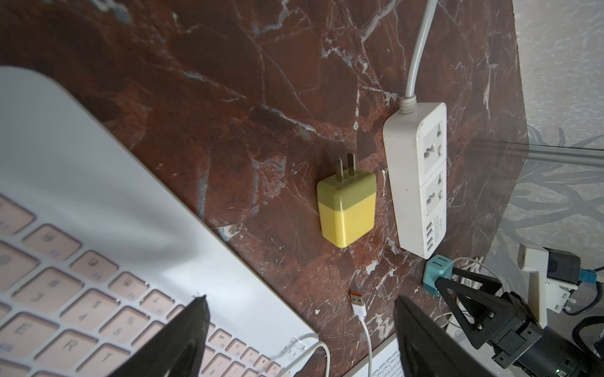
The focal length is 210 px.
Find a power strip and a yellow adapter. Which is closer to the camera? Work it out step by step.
Power strip: pixel (414, 132), depth ≈ 16.8 cm
Yellow adapter: pixel (344, 191), depth ≈ 14.2 cm
Comparison: 14.2 < 16.8
Closer: yellow adapter
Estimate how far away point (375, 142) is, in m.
0.19
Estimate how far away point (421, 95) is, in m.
0.21
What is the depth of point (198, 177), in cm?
11.1
